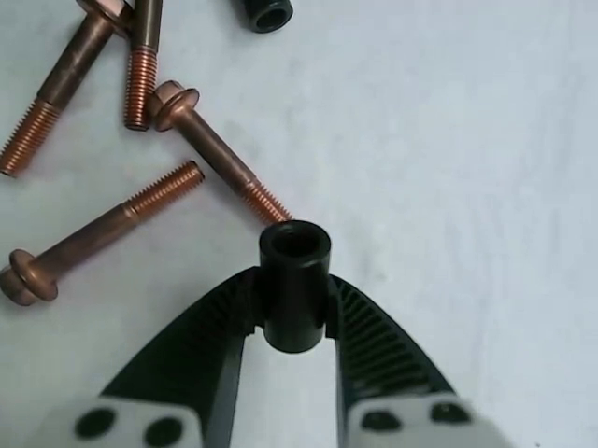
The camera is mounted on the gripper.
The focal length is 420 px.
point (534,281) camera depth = 6.6 in
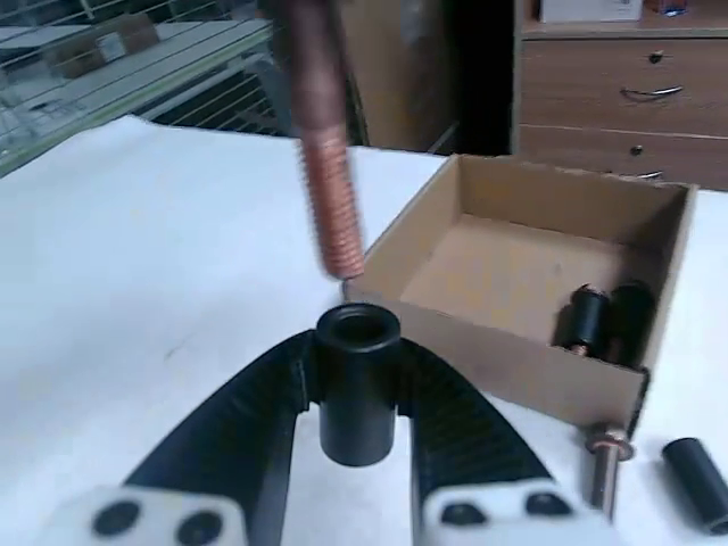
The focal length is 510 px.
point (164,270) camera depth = 15.9 in
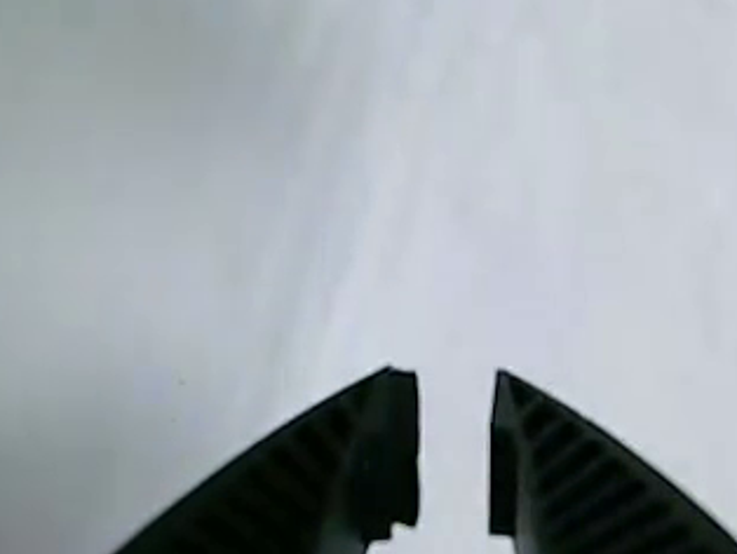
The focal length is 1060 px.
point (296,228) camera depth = 7.5 in
